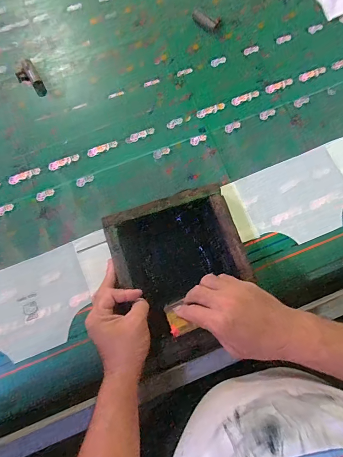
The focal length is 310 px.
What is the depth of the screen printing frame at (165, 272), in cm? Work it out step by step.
Endpoints: (158, 199), (208, 352)
True size ≈ 26.2 cm
Size in the image = √((208 - 158)² + (352 - 199)²) = 161 px
Depth = focal length · true size / size in the image = 310 · 26.2 / 161 = 50.4 cm
